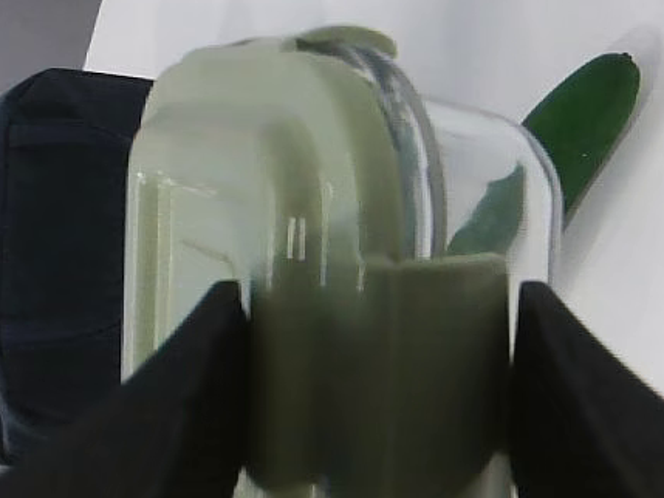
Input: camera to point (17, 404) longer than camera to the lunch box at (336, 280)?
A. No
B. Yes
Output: B
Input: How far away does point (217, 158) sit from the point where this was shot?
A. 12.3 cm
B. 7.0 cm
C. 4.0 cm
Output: A
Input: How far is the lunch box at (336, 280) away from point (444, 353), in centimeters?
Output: 1.7 cm
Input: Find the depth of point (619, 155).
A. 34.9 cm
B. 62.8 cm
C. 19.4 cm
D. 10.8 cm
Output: A
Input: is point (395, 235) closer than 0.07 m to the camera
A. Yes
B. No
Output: B
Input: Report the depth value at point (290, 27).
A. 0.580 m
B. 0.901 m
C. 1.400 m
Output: A
